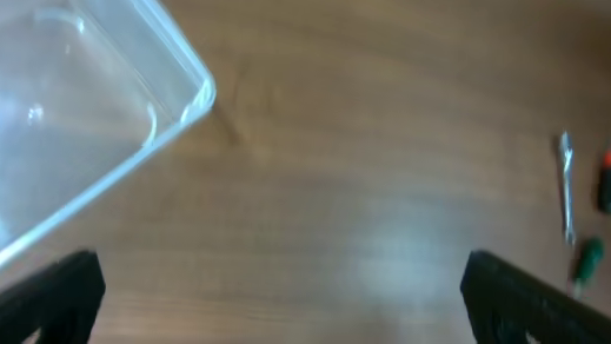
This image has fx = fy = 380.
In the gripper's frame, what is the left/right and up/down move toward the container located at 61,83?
left: 7.4 inches, down: 1.2 inches
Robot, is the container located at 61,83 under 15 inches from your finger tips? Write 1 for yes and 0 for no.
1
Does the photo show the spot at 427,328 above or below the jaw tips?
below
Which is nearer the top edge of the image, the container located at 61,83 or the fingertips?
the container located at 61,83
